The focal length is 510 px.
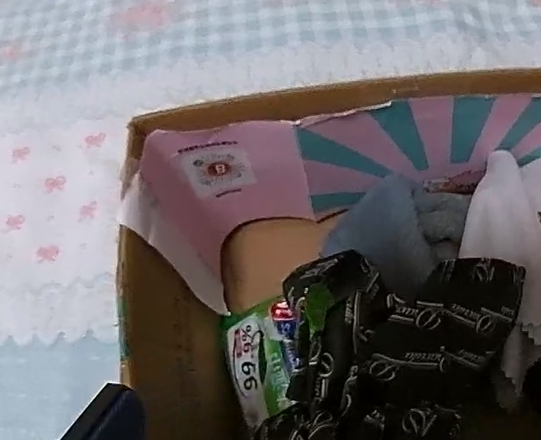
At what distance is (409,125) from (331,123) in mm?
32

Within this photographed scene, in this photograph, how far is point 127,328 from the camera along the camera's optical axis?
0.167 m

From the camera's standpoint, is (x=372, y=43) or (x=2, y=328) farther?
(x=372, y=43)

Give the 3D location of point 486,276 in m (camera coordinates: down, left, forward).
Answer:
(0.020, -0.079, 0.175)

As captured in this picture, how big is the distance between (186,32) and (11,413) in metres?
0.285

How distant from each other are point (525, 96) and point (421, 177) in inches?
2.52

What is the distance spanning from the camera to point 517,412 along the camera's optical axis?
20.8 cm

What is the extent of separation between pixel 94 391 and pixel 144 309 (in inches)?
4.31

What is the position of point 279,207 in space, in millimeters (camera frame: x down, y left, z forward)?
(-6, -4, 253)

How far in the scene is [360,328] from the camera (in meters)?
0.174

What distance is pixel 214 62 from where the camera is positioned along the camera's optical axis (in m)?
0.346

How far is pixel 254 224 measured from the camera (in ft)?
0.871

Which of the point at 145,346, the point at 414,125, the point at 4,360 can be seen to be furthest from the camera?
the point at 4,360

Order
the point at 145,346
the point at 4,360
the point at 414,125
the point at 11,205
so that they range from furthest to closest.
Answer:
the point at 11,205 → the point at 4,360 → the point at 414,125 → the point at 145,346

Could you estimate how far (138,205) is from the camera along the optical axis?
19.3 cm

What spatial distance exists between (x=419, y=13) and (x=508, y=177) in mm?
196

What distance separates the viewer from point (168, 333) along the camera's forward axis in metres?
0.190

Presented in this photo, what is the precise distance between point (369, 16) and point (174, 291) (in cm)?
25.3

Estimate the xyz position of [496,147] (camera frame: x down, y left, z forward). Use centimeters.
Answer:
(-3.4, -10.0, 21.1)

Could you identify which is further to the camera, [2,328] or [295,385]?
[2,328]

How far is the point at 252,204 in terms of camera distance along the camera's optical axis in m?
0.249

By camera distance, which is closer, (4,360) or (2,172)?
(4,360)

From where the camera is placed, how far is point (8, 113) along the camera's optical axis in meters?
0.360
